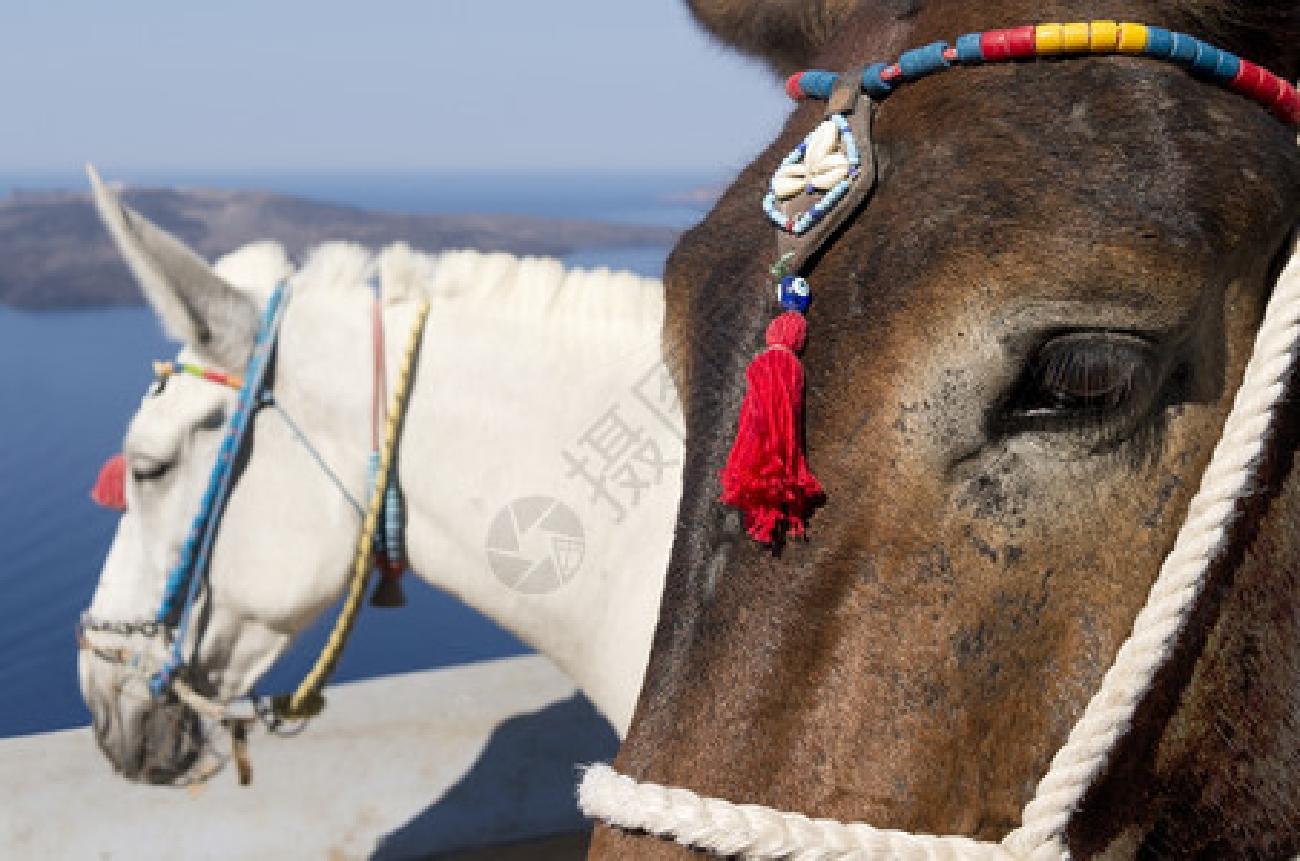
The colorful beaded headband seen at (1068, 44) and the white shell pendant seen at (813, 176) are 0.145 m apart.
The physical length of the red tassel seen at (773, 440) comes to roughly 0.116 m.
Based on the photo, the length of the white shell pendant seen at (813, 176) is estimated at 0.065 m.
